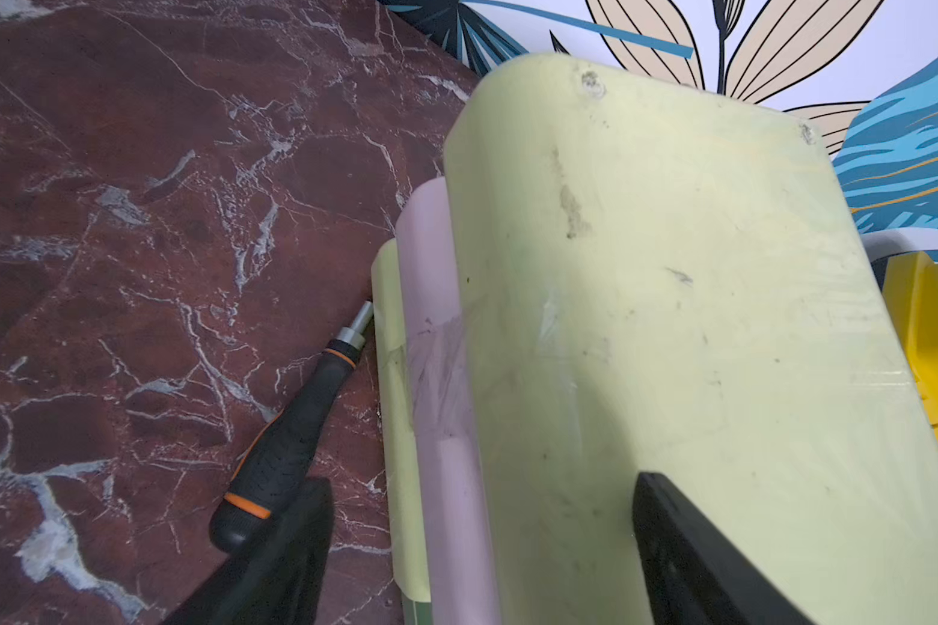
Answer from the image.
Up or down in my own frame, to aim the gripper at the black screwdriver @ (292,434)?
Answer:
Down
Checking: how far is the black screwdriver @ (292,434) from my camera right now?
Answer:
0.242m
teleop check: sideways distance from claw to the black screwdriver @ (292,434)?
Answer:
Left by 0.113m
